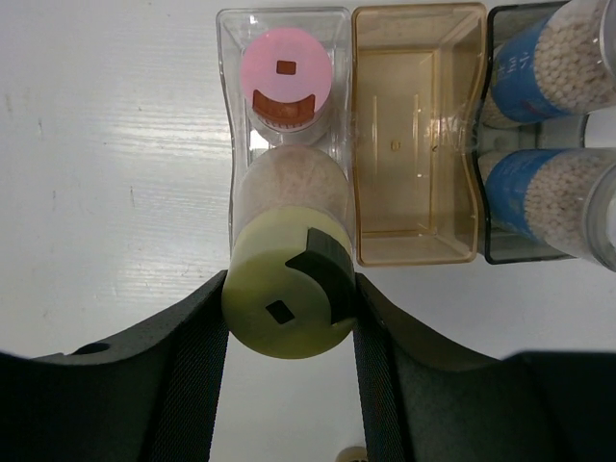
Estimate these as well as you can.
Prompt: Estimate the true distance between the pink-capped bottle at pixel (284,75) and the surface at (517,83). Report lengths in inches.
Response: 5.5 inches

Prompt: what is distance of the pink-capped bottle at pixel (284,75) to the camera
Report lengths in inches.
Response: 7.3 inches

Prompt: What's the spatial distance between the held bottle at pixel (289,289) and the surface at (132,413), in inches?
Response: 2.3 inches

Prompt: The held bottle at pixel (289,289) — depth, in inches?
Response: 4.6 inches

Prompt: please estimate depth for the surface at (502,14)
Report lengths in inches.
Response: 8.6 inches

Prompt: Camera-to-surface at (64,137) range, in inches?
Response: 11.6 inches

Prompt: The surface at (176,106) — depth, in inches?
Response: 11.4 inches

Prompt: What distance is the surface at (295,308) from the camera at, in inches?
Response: 4.7 inches

